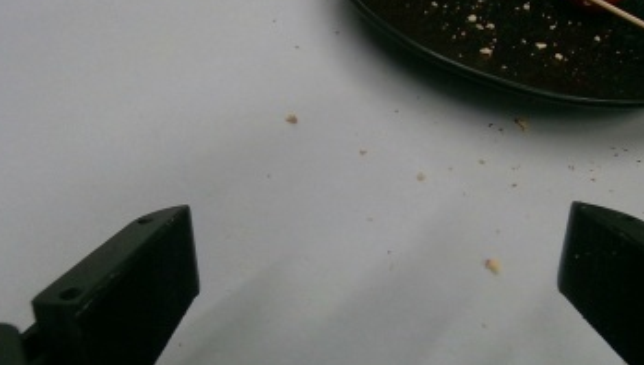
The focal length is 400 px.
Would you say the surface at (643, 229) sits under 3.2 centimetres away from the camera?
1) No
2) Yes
1
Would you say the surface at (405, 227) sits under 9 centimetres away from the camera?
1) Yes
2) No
2
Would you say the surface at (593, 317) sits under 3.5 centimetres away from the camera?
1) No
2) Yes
1
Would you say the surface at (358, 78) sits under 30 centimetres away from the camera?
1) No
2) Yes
2
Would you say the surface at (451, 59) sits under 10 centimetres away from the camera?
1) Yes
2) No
2
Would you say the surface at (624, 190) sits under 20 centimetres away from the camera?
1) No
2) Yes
2
